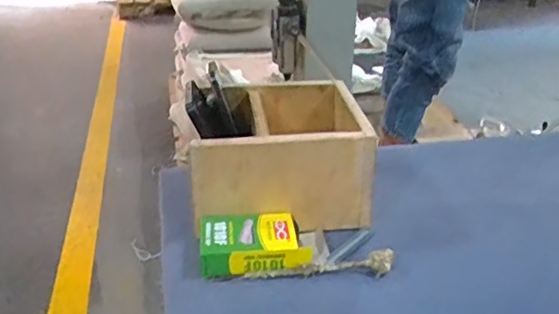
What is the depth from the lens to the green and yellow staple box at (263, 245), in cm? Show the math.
Opposite edges: (199, 255), (313, 249)
Physical span across the view ≈ 13.4 cm
Span in pixels = √((313 - 199)² + (255 - 249)²) = 114 px
Focal length ≈ 580 px
Depth = focal length × physical span / span in pixels = 580 × 13.4 / 114 = 68.2 cm
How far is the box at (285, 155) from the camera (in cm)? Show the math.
Opposite edges: (189, 158), (376, 158)
Physical span across the view ≈ 25.0 cm
Span in pixels = 376 - 189 = 187 px
Depth = focal length × physical span / span in pixels = 580 × 25.0 / 187 = 77.5 cm
